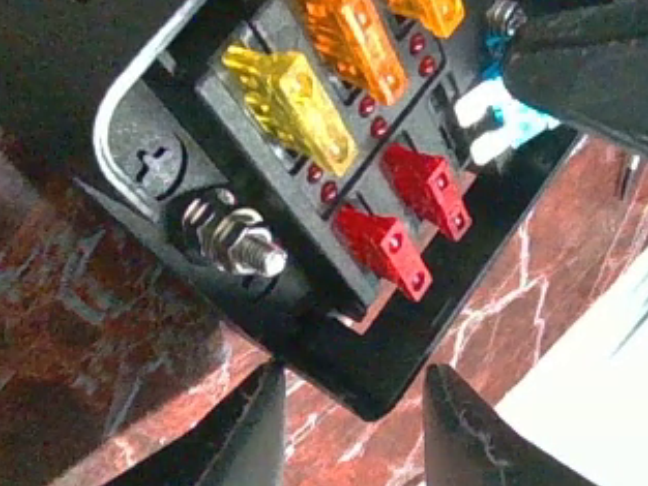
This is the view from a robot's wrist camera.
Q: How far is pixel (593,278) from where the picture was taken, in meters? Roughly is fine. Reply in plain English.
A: Looking through the camera, pixel (593,278) is about 0.28m away.
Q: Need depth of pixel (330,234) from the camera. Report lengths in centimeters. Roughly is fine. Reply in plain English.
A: In this image, the depth of pixel (330,234) is roughly 12cm.
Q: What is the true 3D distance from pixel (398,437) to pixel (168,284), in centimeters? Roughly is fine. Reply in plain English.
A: Measured point to point, pixel (398,437) and pixel (168,284) are 11cm apart.
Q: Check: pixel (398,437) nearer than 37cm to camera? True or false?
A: true
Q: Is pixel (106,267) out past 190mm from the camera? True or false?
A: false
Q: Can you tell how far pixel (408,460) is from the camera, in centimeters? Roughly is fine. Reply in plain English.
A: From the lens, pixel (408,460) is about 23cm away.
